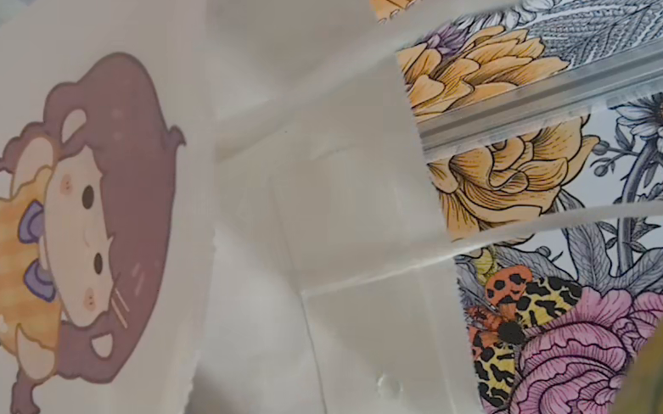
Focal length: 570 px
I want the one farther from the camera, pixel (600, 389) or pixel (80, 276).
pixel (600, 389)

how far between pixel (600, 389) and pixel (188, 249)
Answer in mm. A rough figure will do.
approx. 713 millimeters

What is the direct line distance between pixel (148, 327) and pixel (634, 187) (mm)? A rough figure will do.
approx. 744 millimeters

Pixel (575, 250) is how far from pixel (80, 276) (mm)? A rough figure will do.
approx. 723 millimeters

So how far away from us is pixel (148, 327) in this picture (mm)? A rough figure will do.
approx. 96 millimeters

